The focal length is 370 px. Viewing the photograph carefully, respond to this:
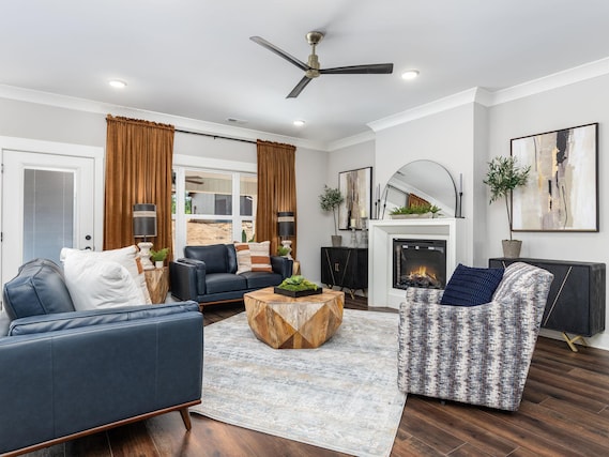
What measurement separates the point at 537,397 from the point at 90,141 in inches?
207

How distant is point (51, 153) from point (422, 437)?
4.84 meters

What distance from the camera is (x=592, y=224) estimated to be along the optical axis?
350 cm

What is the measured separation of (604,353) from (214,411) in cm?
339

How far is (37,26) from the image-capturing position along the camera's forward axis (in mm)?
2946

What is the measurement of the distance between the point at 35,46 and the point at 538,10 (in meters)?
4.09

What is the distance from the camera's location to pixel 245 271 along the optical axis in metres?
5.33

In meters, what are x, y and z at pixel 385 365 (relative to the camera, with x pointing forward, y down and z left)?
(2.90, 1.07, -0.64)

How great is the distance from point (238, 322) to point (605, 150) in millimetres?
4075

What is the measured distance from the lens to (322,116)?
16.9 ft

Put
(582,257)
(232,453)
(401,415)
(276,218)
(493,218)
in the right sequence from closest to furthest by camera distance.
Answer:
(232,453), (401,415), (582,257), (493,218), (276,218)

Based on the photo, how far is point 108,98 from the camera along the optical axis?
4549mm

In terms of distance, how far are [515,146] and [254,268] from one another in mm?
3638

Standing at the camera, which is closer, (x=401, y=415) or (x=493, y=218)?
(x=401, y=415)

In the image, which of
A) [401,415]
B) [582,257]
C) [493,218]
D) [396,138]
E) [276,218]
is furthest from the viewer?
[276,218]

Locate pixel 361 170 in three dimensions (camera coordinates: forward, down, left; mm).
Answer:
(6077, -946, -932)

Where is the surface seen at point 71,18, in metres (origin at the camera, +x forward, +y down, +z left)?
(2.83, -1.59, 1.76)

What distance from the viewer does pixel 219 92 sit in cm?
432

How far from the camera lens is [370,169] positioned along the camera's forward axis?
5923 millimetres

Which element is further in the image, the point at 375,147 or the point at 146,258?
the point at 375,147

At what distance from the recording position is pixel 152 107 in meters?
4.88

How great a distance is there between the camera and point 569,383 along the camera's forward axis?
2619 mm

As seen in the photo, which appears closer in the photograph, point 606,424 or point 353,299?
point 606,424
